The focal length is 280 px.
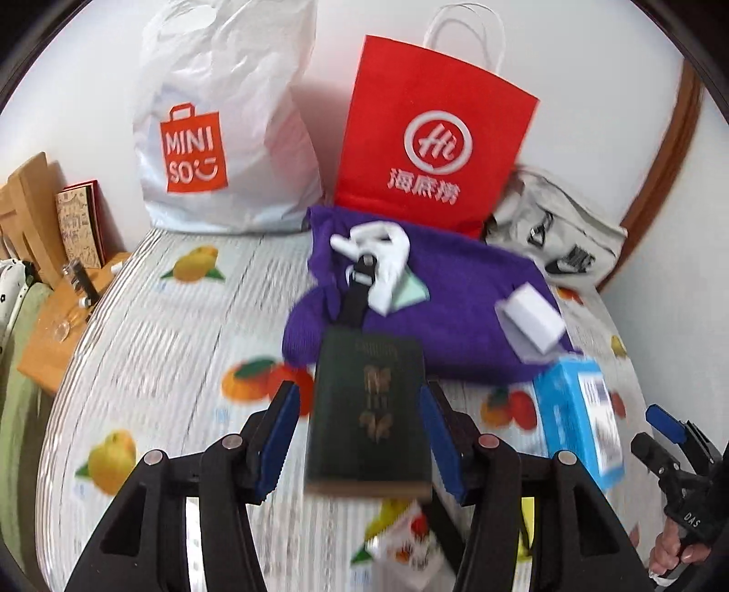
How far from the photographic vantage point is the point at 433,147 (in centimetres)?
29.2

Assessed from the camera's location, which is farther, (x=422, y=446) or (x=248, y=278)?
(x=248, y=278)

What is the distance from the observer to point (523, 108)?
231 mm

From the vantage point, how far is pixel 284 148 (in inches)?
9.85

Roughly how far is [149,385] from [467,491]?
0.841 feet

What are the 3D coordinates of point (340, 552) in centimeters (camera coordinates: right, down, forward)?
(-1.5, 17.5, 15.3)

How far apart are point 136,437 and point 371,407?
0.201m

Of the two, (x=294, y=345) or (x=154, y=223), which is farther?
(x=154, y=223)

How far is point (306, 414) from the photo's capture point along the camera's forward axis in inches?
8.62

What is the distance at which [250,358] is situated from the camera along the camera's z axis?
0.238 meters

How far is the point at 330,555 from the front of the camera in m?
0.149

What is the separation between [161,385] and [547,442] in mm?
395

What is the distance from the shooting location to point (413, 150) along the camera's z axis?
0.977 feet

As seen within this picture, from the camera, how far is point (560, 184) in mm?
321

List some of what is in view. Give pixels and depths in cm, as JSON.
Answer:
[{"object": "Miniso bag", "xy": [218, 132], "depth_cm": 19.8}, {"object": "dark book", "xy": [369, 415], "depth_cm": 16.7}, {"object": "red paper bag", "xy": [433, 141], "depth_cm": 28.4}, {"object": "white glove", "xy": [387, 254], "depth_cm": 29.8}, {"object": "white sponge", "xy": [533, 318], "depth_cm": 29.5}, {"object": "purple towel", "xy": [460, 291], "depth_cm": 34.9}]

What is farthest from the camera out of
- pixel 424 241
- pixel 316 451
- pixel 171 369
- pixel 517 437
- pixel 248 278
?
pixel 424 241

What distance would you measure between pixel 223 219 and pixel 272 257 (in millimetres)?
79

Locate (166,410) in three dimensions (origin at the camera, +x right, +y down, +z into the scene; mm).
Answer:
(-164, 80, 187)
